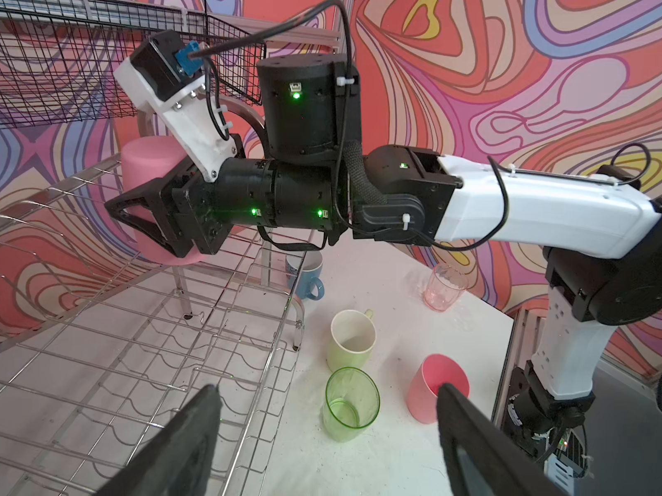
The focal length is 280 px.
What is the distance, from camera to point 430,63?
657 millimetres

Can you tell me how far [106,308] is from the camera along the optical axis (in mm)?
547

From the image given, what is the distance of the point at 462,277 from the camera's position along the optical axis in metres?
0.676

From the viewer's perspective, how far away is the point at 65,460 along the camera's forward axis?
37.8 centimetres

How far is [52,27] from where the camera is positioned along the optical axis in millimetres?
368

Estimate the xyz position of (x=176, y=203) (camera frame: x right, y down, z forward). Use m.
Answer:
(-0.122, -0.033, 0.218)

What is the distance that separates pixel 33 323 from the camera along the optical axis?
50.8cm

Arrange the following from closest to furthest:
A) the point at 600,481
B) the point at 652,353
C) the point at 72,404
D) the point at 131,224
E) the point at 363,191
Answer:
the point at 363,191, the point at 131,224, the point at 72,404, the point at 600,481, the point at 652,353

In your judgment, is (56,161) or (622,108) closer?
(56,161)

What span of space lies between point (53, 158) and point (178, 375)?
15.13 inches

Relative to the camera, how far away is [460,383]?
470mm

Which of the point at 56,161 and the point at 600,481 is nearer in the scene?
the point at 56,161

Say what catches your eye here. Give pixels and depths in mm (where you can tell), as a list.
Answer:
- opaque pink tumbler [146, 168]: 232 mm
- blue mug [304, 275]
- silver dish rack [101, 343]: 496 mm

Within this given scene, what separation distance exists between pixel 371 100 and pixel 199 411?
84.0 centimetres

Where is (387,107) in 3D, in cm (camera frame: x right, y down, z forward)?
(15.6, -36.4, 76.2)

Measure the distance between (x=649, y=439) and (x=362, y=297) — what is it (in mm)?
607

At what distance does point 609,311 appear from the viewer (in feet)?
0.938

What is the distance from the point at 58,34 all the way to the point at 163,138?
0.982 feet
